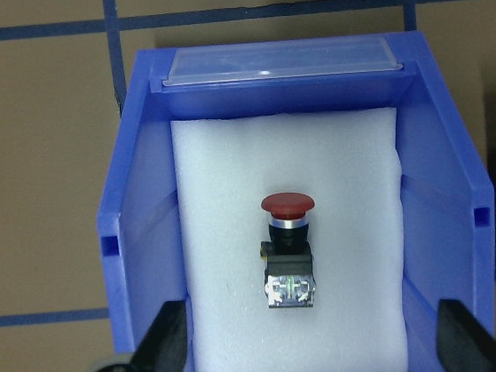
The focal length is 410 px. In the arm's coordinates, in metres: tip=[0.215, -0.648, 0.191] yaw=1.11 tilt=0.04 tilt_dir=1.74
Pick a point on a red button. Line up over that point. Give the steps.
Red button: at (284, 205)
Going straight down, the gripper lands at: (296, 227)
Offset right in the picture ≈ -0.008 m
Offset up in the picture ≈ 0.016 m
Picture right, in the arm's axes = (cos(yaw), sin(yaw)) = (cos(1.11), sin(1.11)) = (0.445, 0.896)
Picture up, in the arm's axes = (-sin(yaw), cos(yaw)) = (-0.896, 0.445)
Move = offset right * picture right + offset up * picture up = -0.008 * (0.445, 0.896) + 0.016 * (-0.896, 0.445) = (-0.018, 0.000) m
Goal = tip + move = (0.215, -0.648) + (-0.018, 0.000) = (0.197, -0.648) m
Length of the move = sqrt((-0.018)^2 + 0.000^2) = 0.018 m
Already lined up (within 0.02 m)? 0.018 < 0.02, so yes
